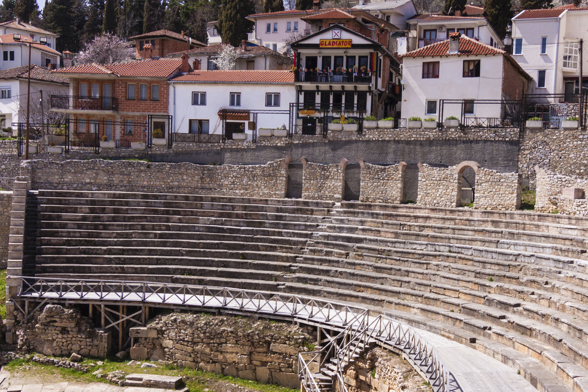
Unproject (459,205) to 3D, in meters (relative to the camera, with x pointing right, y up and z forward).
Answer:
(6.60, -0.38, 26.32)

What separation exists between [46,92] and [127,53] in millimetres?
15653

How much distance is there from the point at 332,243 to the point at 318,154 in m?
8.13

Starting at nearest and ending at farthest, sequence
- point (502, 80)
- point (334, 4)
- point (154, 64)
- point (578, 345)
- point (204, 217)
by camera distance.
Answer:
point (578, 345)
point (204, 217)
point (502, 80)
point (154, 64)
point (334, 4)

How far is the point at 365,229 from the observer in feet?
82.5

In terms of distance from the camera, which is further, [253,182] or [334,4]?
[334,4]

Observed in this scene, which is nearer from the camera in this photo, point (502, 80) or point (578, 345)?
point (578, 345)

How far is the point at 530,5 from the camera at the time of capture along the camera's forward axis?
58960 mm

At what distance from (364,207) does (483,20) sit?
2538 centimetres

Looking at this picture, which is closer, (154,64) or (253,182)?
(253,182)

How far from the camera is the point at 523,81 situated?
128 ft

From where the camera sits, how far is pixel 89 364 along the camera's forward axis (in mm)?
22285

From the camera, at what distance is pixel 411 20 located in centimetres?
5431

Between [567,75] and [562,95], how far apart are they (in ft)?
23.5

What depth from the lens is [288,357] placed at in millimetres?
20009

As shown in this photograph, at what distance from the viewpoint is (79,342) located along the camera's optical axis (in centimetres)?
2296

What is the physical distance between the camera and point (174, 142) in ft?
123

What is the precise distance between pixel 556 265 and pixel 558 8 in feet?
120

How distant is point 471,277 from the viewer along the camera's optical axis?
19711mm

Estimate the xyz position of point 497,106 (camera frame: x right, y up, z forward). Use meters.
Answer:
(10.22, 4.49, 33.12)

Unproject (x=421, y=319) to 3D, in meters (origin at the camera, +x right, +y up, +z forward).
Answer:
(3.59, -3.48, 18.55)

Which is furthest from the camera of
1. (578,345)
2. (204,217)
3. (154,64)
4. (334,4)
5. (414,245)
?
(334,4)

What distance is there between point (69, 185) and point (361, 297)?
16.5 meters
